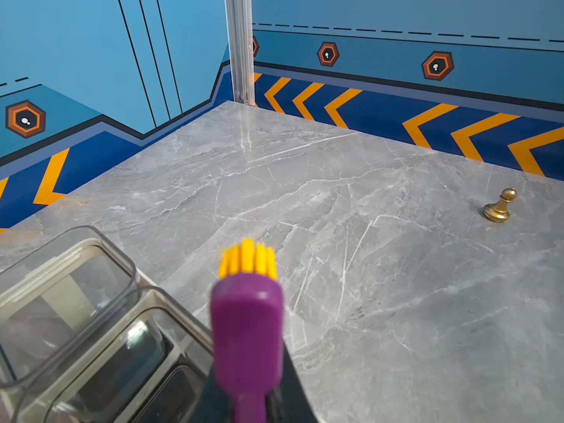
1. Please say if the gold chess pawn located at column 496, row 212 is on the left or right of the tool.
Right.
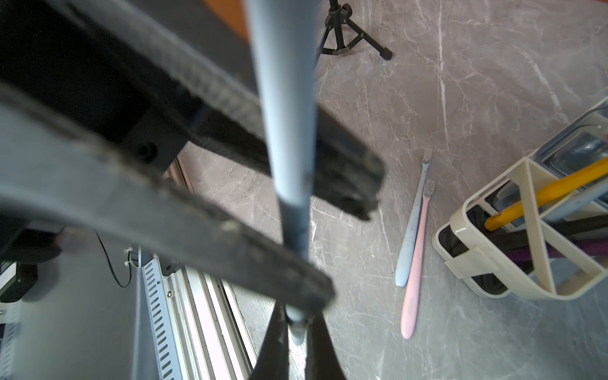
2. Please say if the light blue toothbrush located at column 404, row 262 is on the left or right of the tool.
Right.
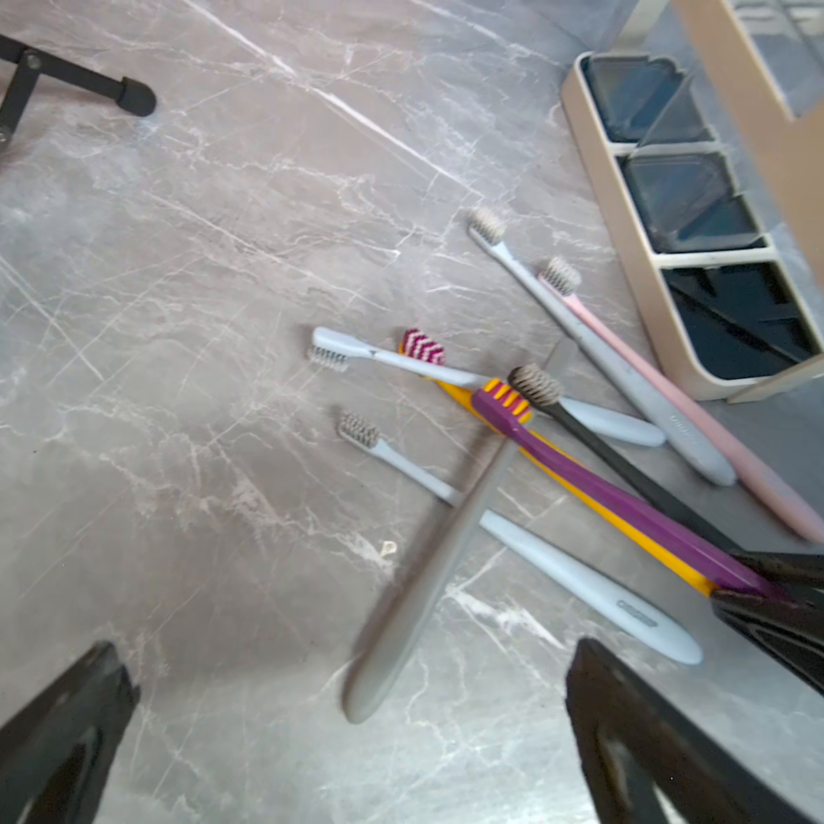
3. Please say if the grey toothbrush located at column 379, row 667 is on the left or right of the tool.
Right.
